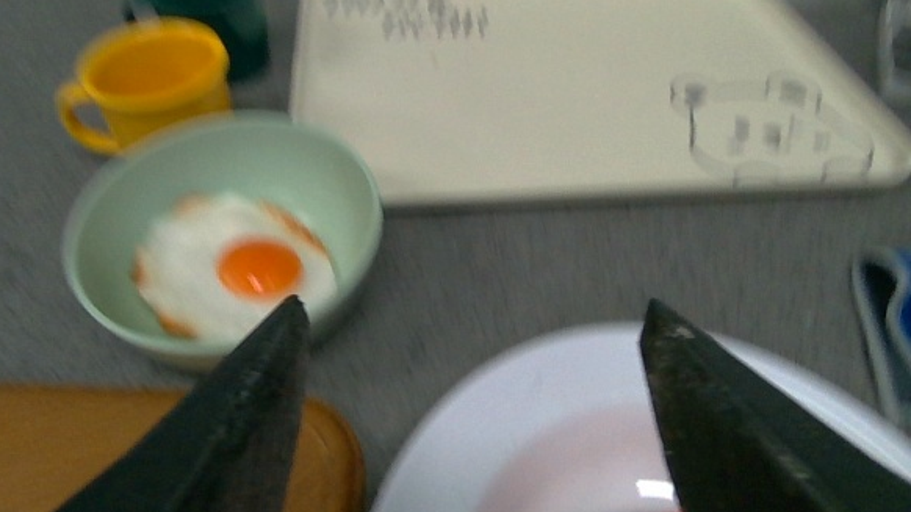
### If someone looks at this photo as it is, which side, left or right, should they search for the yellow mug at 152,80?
Left.

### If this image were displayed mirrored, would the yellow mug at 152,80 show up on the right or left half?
Right.

